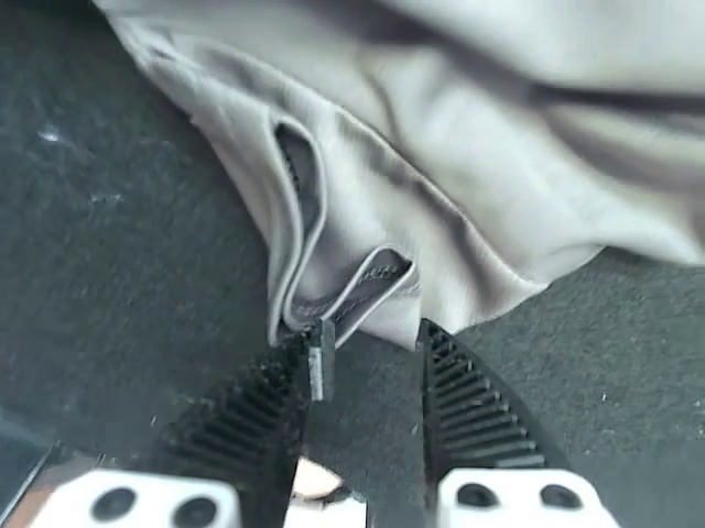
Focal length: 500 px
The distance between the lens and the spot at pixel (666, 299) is 17.1 cm.
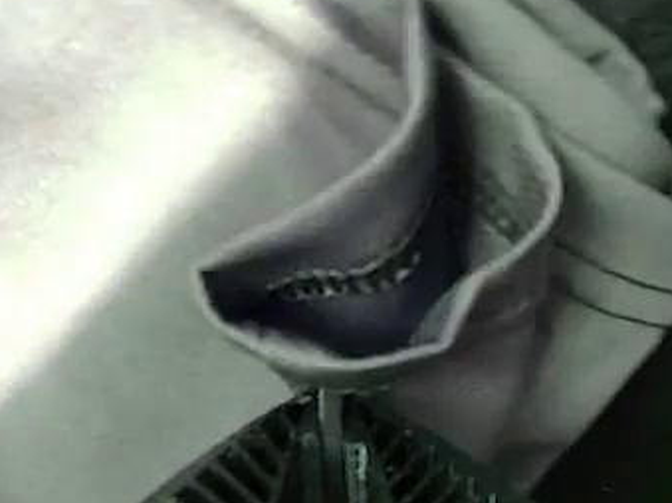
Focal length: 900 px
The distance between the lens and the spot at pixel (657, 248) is 14.2 cm.
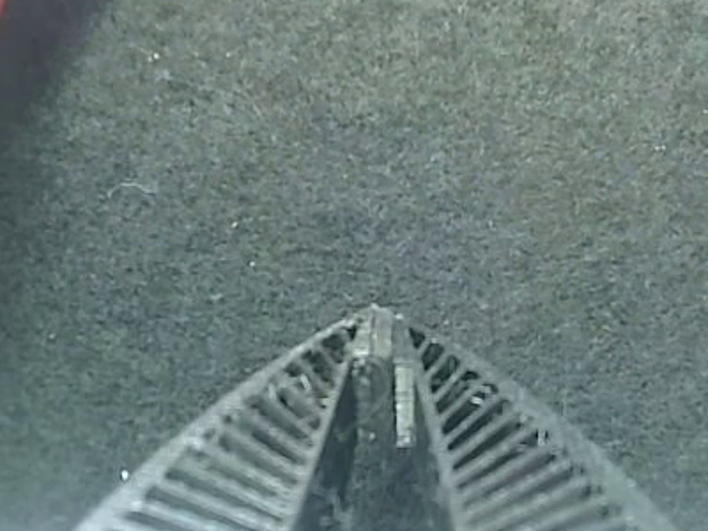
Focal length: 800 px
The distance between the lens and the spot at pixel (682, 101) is 14.5 cm.
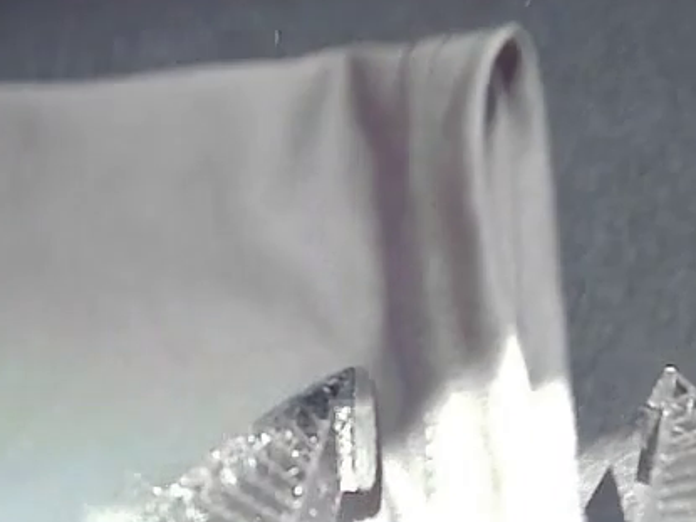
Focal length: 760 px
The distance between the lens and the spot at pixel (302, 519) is 9.4 cm.
